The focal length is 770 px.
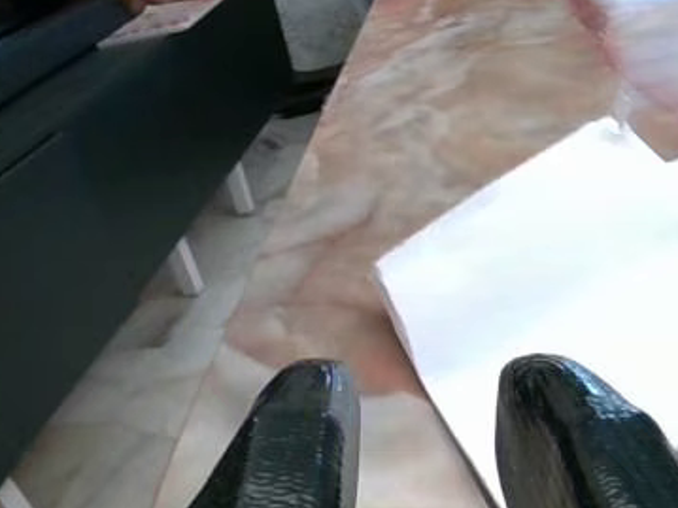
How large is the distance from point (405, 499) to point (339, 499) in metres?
0.113

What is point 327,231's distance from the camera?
301mm

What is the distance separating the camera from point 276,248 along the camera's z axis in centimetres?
29.9

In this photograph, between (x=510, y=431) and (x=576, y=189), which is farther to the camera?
(x=576, y=189)

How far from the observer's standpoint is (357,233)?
0.962 ft

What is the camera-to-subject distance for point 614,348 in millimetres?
183

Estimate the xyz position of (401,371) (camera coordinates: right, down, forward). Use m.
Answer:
(0.018, 0.033, 0.215)

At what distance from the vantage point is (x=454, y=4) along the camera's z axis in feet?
1.816

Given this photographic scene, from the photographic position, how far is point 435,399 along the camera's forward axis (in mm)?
198

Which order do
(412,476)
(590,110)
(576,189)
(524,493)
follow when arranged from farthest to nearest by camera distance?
(590,110) > (576,189) > (412,476) > (524,493)

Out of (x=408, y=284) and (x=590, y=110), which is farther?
(x=590, y=110)

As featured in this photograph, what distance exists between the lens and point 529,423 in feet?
0.274

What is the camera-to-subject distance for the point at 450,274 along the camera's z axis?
0.734ft

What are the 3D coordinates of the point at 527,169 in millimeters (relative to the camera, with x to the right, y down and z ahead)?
(58, -26, 238)

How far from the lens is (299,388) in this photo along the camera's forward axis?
0.086m

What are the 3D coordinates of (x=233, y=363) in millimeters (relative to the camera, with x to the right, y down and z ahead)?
(-33, 34, 238)

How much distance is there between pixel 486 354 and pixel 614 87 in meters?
0.201

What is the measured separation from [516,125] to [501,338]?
16.4 cm

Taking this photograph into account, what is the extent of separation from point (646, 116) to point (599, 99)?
0.033 meters

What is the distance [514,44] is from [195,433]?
319 millimetres

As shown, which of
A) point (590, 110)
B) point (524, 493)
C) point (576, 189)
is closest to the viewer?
point (524, 493)

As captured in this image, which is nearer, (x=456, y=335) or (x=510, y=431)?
(x=510, y=431)

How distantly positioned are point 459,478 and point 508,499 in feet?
0.277
